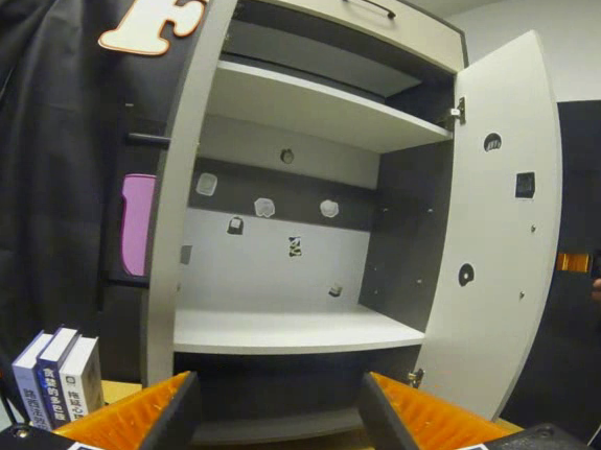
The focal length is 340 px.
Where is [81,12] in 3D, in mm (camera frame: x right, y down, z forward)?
(-554, -638, 549)

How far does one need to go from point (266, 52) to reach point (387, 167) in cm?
42.5

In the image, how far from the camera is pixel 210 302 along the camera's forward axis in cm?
64.8

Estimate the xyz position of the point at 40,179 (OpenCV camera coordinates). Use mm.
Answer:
(-581, -123, 578)

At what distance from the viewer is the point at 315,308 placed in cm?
71.8

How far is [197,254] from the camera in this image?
66.5cm

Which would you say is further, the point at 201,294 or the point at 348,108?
the point at 201,294

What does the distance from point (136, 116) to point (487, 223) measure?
2.490ft

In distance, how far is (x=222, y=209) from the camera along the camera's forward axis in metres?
0.681

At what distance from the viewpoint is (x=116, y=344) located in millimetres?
677

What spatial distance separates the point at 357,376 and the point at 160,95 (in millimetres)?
901

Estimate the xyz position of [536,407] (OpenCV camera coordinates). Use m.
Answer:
(0.734, 0.620, 0.678)

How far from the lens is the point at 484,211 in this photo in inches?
19.76

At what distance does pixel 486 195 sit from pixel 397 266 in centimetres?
28.3

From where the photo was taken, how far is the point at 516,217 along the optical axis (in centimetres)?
44.0

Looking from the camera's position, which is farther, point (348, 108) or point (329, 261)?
point (329, 261)

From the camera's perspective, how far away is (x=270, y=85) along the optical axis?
484 millimetres

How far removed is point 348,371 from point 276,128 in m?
0.687

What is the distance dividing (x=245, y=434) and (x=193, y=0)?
1132mm

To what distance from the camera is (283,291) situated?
2.444ft
